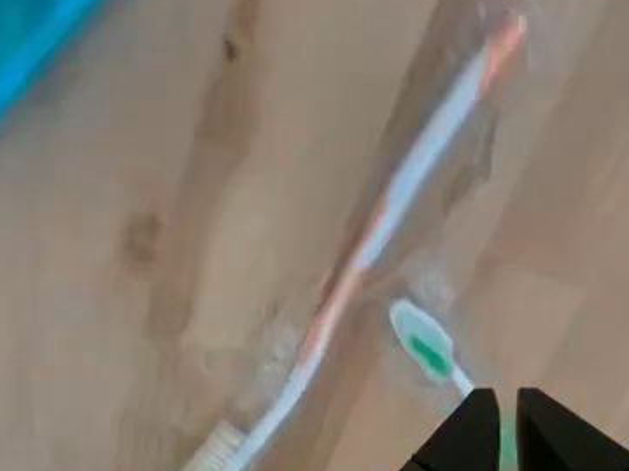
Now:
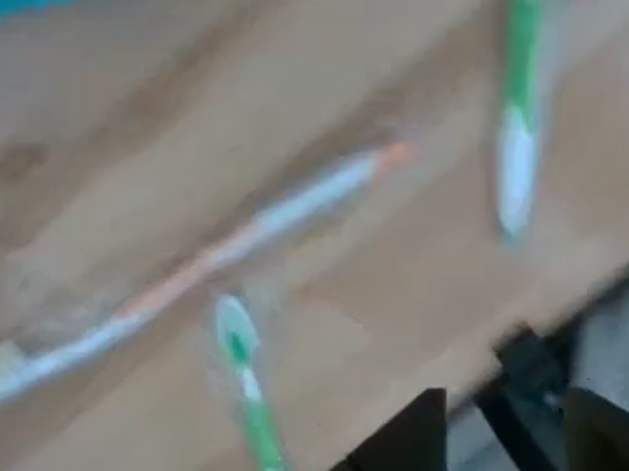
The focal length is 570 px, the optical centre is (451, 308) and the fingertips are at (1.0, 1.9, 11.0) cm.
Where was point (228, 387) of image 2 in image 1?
[446, 400]
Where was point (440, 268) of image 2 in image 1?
out of view
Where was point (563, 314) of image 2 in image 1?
out of view
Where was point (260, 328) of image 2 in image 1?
[446, 324]
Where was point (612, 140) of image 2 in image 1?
out of view
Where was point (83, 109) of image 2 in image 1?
[166, 150]
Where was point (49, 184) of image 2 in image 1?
[180, 248]
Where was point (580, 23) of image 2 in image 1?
out of view
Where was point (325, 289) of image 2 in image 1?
[506, 255]
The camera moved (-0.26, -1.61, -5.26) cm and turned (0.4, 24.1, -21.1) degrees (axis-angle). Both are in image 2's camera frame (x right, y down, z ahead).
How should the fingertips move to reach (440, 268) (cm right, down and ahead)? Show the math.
In image 1: out of view, so can't triangulate
Depth by eye ≈ 25.9 cm
Right of the camera = (x - centre x) × depth / focal length = (440 - 451) × 25.9 / 570 = -0.5 cm
Down from the camera = (y - centre y) × depth / focal length = (268 - 308) × 25.9 / 570 = -1.8 cm
Offset = (right, down, depth) - fingertips = (-0.5, -1.8, 25.9) - (1.0, 1.9, 11.0) = (-1.5, -3.7, 14.9) cm
Would the fingertips close on that exact spot? no
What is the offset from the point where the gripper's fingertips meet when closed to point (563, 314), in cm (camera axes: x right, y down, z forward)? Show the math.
In image 1: out of view, so can't triangulate
Depth by eye ≈ 32.2 cm
Right of the camera = (x - centre x) × depth / focal length = (563 - 451) × 32.2 / 570 = 6.3 cm
Down from the camera = (y - centre y) × depth / focal length = (314 - 308) × 32.2 / 570 = 0.3 cm
Offset = (right, down, depth) - fingertips = (6.3, 0.3, 32.2) - (1.0, 1.9, 11.0) = (5.3, -1.6, 21.2) cm
Would the fingertips close on that exact spot? no
